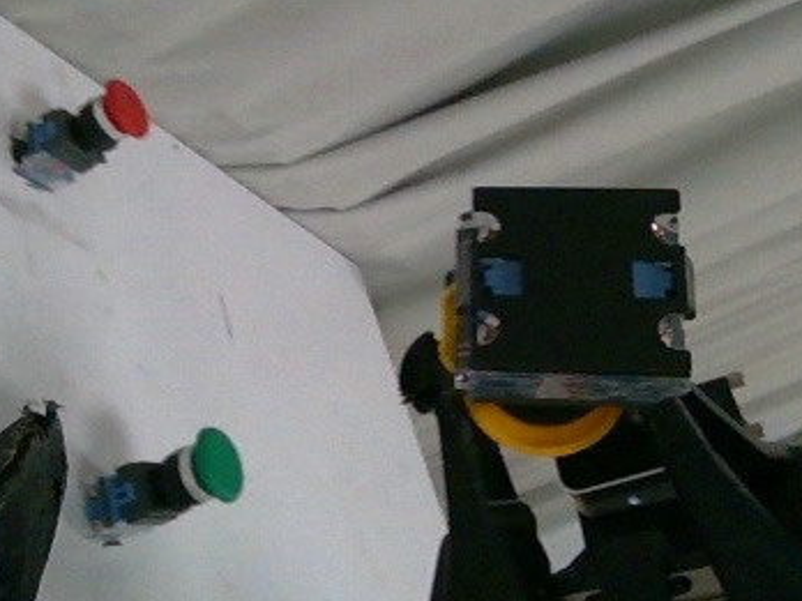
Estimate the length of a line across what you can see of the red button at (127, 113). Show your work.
Actual size: about 3.5 cm
Edge pixels: (107, 83), (141, 134)
Apparent size = sqrt((141 - 107)^2 + (134 - 83)^2) = 61 px
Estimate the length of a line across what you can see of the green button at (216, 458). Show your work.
Actual size: about 3.5 cm
Edge pixels: (212, 428), (223, 501)
Apparent size = sqrt((223 - 212)^2 + (501 - 428)^2) = 74 px
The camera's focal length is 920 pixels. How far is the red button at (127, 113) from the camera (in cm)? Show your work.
Distance from the camera = focal length * actual size / apparent size = 920 * 3.5 / 61 = 52.8 cm
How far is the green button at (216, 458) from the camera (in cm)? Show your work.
Distance from the camera = focal length * actual size / apparent size = 920 * 3.5 / 74 = 43.5 cm
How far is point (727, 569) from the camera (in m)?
0.175
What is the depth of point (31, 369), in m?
0.466
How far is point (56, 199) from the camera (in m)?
0.560
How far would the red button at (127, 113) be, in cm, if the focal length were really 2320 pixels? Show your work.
Distance from the camera = focal length * actual size / apparent size = 2320 * 3.5 / 61 = 133.1 cm
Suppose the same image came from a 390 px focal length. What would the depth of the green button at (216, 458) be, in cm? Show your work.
Distance from the camera = focal length * actual size / apparent size = 390 * 3.5 / 74 = 18.4 cm
